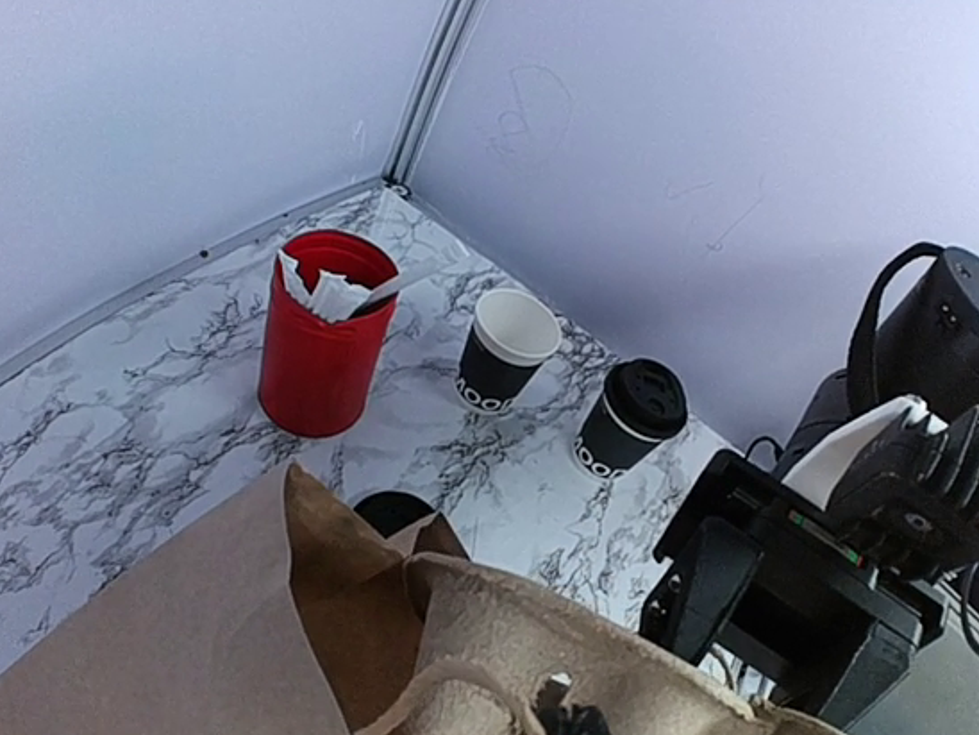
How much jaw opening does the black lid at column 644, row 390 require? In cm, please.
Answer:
8.5 cm
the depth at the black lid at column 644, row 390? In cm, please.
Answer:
56.1 cm
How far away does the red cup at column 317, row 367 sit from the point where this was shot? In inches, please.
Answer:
17.6 in
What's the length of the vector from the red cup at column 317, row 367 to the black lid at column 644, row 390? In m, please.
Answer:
0.292 m
